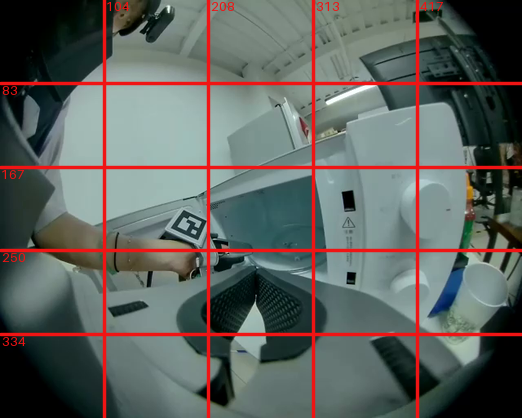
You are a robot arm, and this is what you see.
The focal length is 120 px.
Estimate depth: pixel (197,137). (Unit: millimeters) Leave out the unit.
855
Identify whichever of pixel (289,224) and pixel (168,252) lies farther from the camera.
pixel (289,224)
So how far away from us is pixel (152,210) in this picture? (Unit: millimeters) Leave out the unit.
218
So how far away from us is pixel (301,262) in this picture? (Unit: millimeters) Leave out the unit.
256
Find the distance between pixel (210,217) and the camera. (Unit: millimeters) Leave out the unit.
325
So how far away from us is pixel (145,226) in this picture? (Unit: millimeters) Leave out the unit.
204
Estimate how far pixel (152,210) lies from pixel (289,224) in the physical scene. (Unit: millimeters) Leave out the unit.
421
